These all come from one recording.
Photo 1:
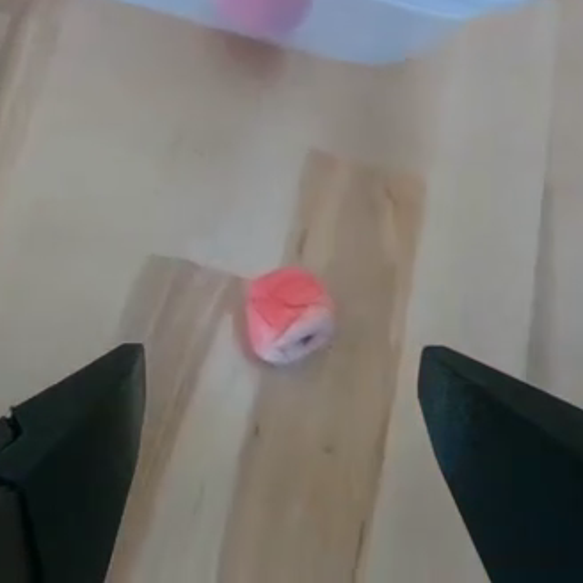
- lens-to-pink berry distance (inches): 6
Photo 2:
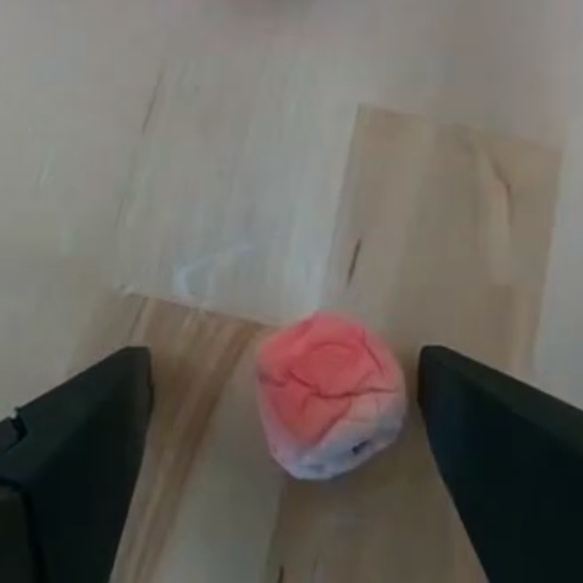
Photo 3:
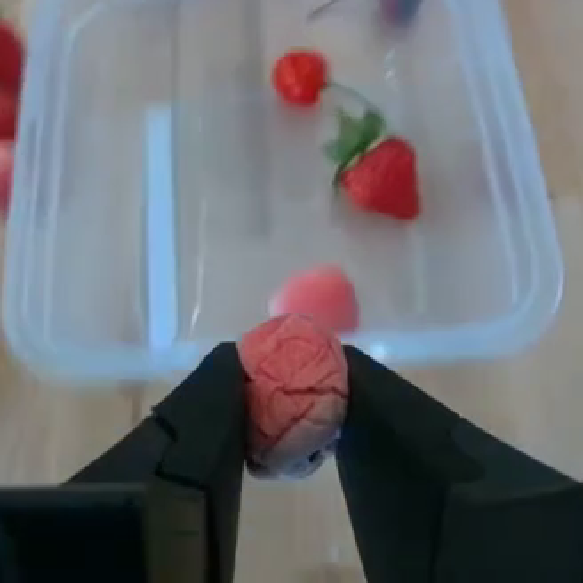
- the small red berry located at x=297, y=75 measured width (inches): 1
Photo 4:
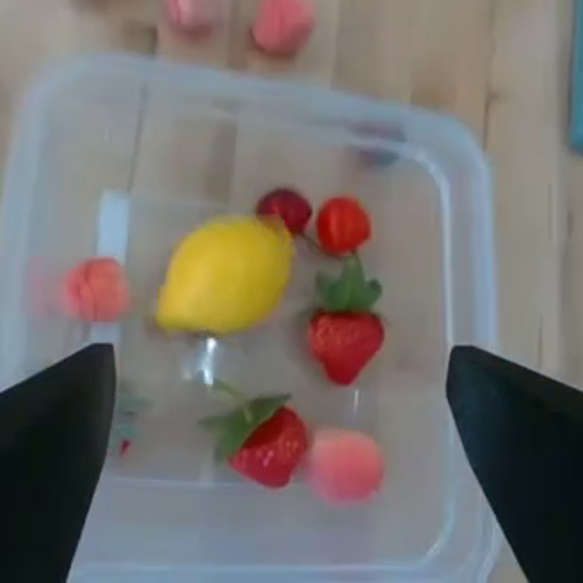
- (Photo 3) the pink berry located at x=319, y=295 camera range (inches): 8
